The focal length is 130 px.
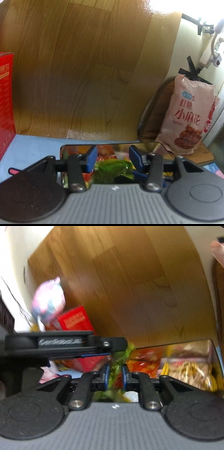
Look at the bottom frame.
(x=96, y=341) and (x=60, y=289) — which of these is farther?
(x=60, y=289)

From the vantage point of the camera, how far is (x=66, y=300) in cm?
47.8

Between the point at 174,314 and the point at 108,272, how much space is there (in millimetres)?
210

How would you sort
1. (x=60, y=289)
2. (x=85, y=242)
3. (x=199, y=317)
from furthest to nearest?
(x=60, y=289) → (x=85, y=242) → (x=199, y=317)

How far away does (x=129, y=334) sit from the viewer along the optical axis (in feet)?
1.33

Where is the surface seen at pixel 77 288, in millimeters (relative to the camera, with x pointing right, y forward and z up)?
(-122, 421, 175)

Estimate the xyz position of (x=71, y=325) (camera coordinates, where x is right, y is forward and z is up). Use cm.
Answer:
(-11.9, 36.1, 3.6)

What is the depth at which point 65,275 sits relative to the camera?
41.9 cm

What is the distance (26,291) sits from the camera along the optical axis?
635 millimetres

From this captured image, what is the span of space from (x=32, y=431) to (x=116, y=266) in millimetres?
354

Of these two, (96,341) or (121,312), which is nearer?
(96,341)

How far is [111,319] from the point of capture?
16.22 inches

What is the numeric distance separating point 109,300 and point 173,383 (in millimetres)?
336

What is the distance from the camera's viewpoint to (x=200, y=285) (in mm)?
223

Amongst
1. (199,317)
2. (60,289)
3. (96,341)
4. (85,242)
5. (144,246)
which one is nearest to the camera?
(96,341)

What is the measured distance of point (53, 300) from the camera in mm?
385

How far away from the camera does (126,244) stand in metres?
0.26

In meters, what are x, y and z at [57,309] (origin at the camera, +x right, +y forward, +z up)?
(-0.186, 0.406, 0.097)

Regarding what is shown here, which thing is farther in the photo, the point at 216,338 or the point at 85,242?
the point at 85,242

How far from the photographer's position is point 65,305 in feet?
1.44

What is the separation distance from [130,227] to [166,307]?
0.23 m

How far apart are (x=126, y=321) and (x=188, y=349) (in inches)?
9.05

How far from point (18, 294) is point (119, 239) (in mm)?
765
